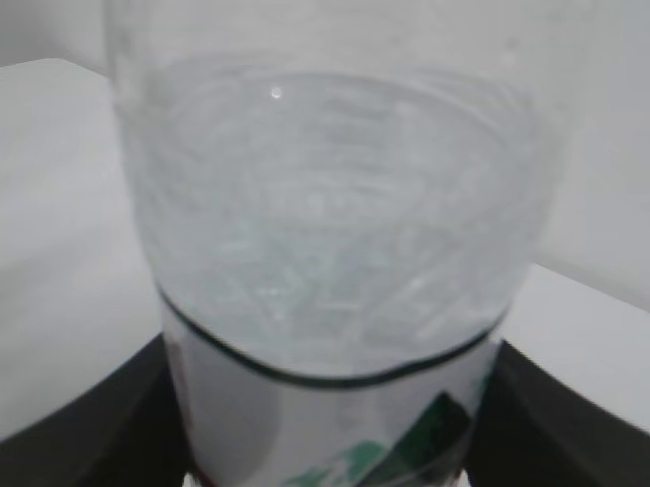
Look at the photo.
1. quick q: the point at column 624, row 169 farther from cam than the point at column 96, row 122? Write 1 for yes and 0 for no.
0
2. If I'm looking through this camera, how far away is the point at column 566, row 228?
0.423 metres
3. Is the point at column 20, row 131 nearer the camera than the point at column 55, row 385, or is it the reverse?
the point at column 55, row 385
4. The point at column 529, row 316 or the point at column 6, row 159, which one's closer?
the point at column 529, row 316
